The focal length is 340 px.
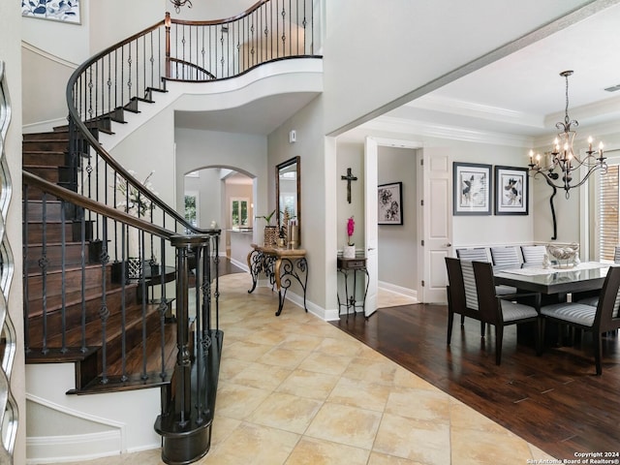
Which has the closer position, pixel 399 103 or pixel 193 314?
pixel 399 103

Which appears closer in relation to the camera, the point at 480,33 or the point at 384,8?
the point at 480,33

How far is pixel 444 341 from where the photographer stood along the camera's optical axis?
3553 mm

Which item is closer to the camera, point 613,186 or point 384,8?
point 384,8

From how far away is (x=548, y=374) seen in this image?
277cm

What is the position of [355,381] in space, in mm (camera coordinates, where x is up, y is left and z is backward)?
(-1167, -354, -2641)

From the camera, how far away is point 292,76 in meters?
4.34

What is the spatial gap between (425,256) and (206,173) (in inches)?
374

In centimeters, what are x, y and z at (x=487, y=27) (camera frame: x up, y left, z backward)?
(125, -108, -205)

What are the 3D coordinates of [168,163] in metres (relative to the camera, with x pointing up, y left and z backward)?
(0.99, 2.03, -4.82)

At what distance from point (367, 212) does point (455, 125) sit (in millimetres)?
2177

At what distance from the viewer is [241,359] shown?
3.05m

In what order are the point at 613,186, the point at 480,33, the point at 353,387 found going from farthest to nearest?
the point at 613,186 > the point at 353,387 > the point at 480,33

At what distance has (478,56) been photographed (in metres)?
2.13

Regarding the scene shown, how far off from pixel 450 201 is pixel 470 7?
350 centimetres

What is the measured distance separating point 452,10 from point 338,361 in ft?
9.36

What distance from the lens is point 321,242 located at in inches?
176

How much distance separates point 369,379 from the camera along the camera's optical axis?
267cm

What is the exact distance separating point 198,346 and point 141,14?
19.8 feet

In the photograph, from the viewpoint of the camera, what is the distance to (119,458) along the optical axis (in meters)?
1.78

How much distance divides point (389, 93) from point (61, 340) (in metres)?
3.00

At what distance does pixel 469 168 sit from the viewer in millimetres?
5531

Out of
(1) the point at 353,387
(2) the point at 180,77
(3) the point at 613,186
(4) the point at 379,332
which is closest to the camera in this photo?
(1) the point at 353,387
